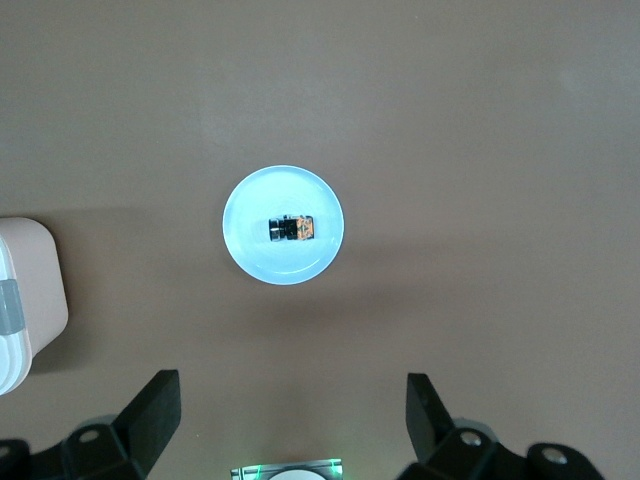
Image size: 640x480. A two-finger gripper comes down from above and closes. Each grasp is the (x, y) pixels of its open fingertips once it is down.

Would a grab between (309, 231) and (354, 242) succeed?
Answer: No

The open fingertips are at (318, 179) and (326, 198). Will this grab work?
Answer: No

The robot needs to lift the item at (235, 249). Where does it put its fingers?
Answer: [[220, 221], [242, 223]]

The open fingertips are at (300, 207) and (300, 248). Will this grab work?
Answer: Yes

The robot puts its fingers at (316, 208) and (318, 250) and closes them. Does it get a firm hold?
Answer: No

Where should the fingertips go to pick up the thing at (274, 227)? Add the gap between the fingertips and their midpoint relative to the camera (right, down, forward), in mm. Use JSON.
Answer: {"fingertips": [[292, 209], [293, 246]], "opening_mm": 59, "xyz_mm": [-46, -21, 606]}

